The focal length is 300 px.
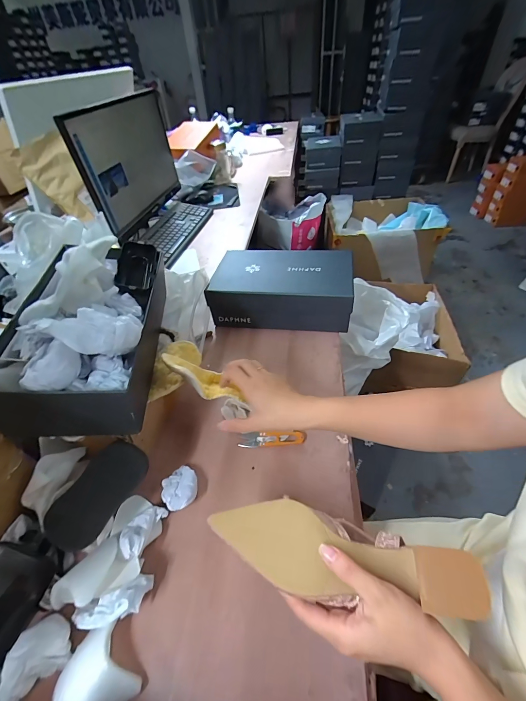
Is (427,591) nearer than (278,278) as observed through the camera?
Yes

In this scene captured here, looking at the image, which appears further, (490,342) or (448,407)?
(490,342)

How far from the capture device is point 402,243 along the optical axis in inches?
53.65

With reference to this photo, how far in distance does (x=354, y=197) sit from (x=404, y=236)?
456 millimetres

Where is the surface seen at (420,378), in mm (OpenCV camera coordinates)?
(544, 97, 1032)

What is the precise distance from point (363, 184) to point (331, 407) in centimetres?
162.1

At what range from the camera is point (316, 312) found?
1.980 ft

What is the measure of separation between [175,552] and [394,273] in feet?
4.823

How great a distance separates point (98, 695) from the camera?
286mm

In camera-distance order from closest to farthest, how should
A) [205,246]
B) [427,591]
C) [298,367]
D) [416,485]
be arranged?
[427,591], [298,367], [205,246], [416,485]

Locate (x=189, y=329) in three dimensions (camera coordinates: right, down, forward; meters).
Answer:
(-0.144, -0.042, 0.588)

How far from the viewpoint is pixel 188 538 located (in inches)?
14.98

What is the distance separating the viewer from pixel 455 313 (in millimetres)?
1644

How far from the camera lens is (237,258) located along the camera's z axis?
2.270 ft

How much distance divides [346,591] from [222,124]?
2.137 metres

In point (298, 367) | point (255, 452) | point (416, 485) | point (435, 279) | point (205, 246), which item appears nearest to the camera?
point (255, 452)

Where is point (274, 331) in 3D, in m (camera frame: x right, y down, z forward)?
(0.025, -0.042, 0.653)

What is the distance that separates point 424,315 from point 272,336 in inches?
32.43

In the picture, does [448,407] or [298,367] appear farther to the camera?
[298,367]

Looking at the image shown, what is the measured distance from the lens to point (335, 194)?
1625 millimetres

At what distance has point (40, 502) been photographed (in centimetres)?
37.2

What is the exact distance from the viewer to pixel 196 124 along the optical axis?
151.4 cm

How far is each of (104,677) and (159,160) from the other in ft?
4.170
